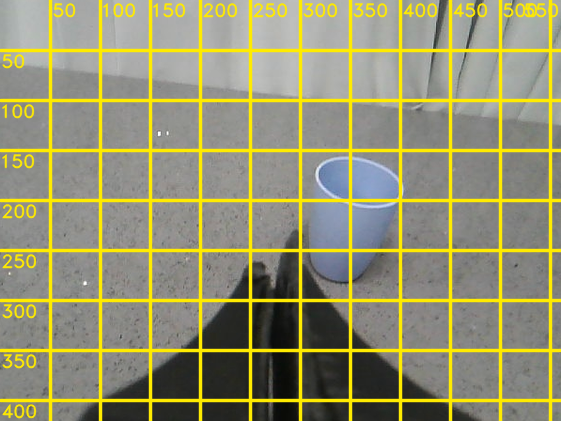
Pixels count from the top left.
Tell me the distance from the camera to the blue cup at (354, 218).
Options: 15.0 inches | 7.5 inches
15.0 inches

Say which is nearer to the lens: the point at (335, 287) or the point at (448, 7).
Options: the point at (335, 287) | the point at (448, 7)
the point at (335, 287)

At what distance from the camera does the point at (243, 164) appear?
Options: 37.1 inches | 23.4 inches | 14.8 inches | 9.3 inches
23.4 inches

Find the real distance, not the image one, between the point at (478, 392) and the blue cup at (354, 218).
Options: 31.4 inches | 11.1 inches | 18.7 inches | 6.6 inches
6.6 inches

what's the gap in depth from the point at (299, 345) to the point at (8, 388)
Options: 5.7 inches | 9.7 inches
9.7 inches

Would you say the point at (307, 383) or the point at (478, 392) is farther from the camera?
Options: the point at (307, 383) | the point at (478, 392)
the point at (478, 392)

